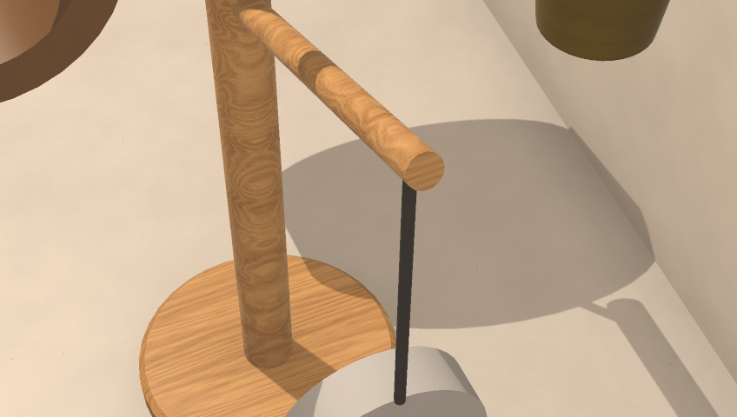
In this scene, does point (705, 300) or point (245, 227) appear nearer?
point (245, 227)

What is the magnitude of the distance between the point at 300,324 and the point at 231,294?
3.9cm

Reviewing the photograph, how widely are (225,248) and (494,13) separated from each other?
0.799 feet

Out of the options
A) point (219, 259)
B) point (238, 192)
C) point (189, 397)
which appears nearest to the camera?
point (238, 192)

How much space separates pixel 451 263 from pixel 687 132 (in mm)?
137

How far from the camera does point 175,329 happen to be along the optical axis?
0.593m

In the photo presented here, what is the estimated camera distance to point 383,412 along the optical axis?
1.304ft

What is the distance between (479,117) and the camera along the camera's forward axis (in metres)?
0.714

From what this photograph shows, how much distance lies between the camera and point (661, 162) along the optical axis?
0.609 metres

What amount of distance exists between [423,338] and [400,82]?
186mm

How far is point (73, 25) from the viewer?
0.414 m

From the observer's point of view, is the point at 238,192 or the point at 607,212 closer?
the point at 238,192

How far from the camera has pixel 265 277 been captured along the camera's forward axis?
1.737 feet

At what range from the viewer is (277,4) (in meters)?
0.782

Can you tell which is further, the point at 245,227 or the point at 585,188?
the point at 585,188

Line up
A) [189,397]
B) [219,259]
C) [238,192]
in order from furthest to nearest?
[219,259], [189,397], [238,192]

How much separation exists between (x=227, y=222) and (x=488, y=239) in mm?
137

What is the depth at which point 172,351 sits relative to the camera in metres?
0.584

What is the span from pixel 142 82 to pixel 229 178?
10.32 inches

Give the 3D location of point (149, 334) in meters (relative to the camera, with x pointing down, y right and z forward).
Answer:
(0.060, -0.103, 0.591)

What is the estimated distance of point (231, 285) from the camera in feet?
2.006

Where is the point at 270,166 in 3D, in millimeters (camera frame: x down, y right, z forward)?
(-16, -38, 484)

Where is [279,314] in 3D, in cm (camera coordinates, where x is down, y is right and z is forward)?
(4.7, -3.9, 55.2)
